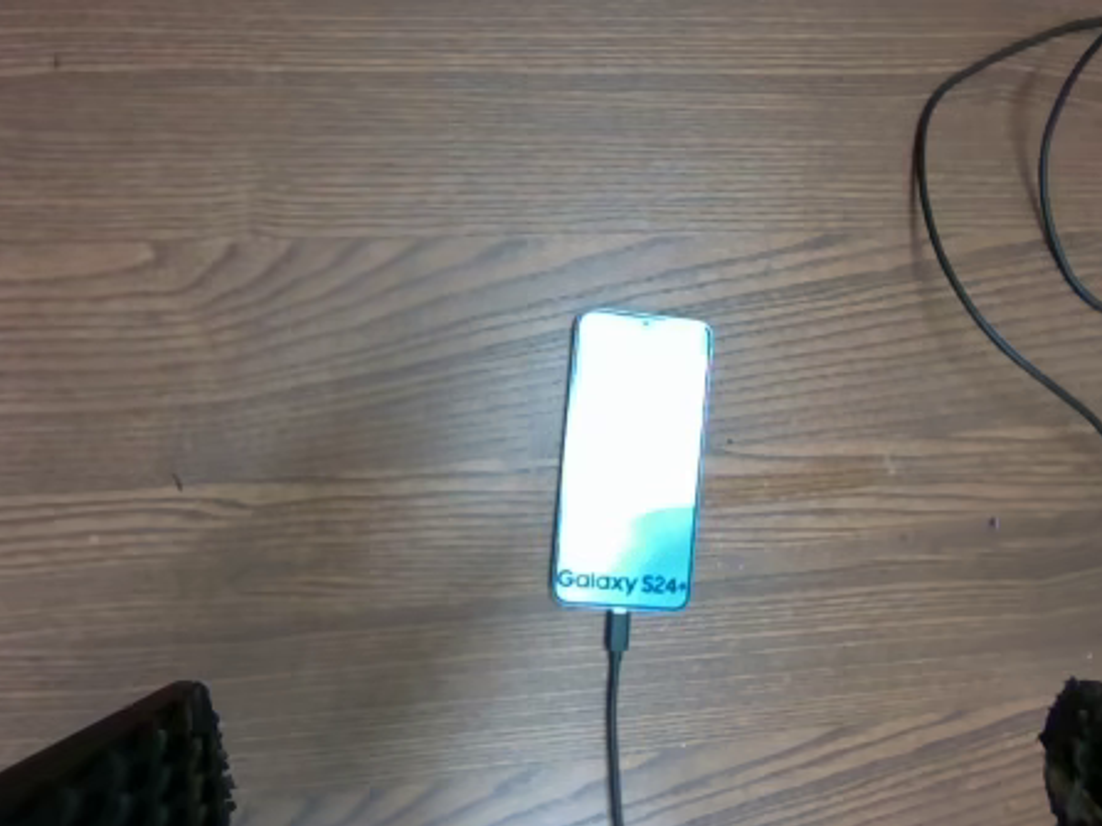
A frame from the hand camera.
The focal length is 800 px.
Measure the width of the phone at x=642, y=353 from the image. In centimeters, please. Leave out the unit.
7.5
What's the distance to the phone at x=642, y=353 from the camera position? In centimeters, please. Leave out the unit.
43.5
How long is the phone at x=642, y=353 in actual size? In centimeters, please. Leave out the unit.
15.7
